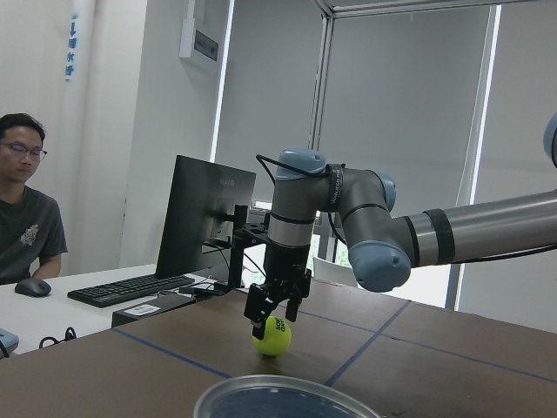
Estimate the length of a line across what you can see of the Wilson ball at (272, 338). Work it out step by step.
Physical size ≈ 6.3 cm
Edge pixels: (262, 353), (285, 323)
Size in the image = √((285 - 262)² + (353 - 323)²) = 38 px
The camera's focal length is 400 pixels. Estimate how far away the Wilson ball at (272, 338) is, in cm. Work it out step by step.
Distance from the camera = focal length × physical size / size in the image = 400 × 6.3 / 38 = 66.3 cm
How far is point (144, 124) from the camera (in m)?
2.341
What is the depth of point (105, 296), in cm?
118.2
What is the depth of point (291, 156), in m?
0.631
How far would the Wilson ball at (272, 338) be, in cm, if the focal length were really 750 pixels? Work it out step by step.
Distance from the camera = focal length × physical size / size in the image = 750 × 6.3 / 38 = 124.3 cm
